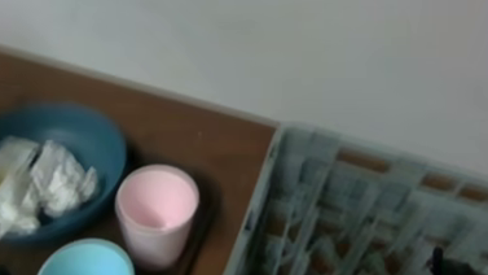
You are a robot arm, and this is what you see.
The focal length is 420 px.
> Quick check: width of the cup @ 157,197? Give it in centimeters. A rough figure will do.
It's about 7 centimeters across.
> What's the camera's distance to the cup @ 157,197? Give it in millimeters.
Looks like 430 millimeters.
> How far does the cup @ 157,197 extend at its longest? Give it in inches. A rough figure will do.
Roughly 4 inches at its longest.
